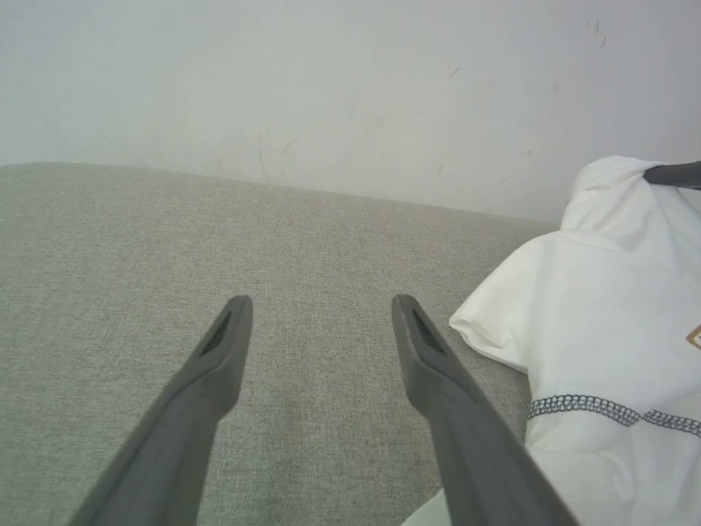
depth difference (the spot at pixel (104, 207) farther than the spot at pixel (31, 494)) (centimetres) = 15
distance camera to the garment @ (630, 329) (centimetres) = 19
the spot at pixel (319, 452) distance to camera (centimetres) = 15
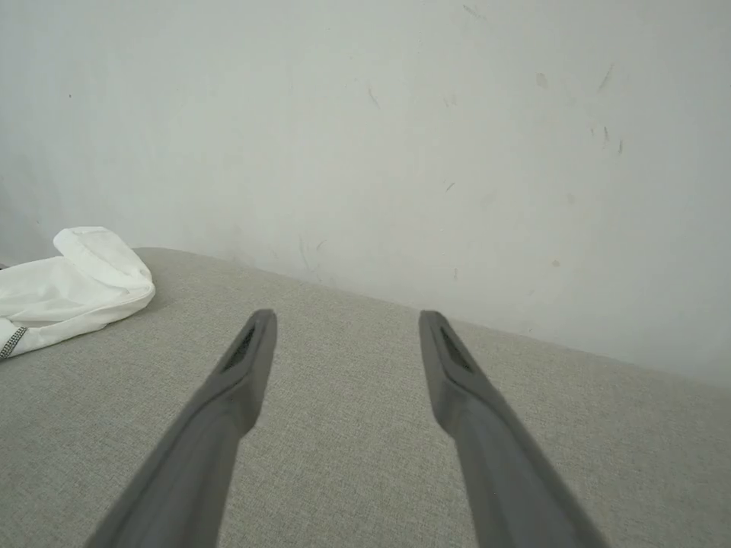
depth difference (the spot at pixel (86, 199) farther than the spot at pixel (474, 196)) (centimetres) = 34
distance camera to the spot at pixel (343, 167) (centimetres) = 55
the spot at pixel (90, 375) distance to camera (centimetres) = 31
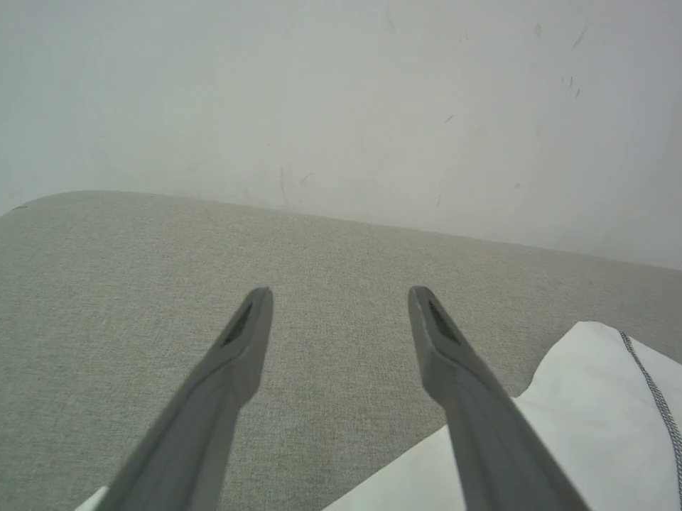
depth difference (the spot at pixel (349, 51) farther than the garment @ (611, 426)) (centimetres) = 26
distance camera to the spot at pixel (259, 342) (centimetres) = 9
the spot at pixel (514, 167) distance to camera (centimetres) = 56
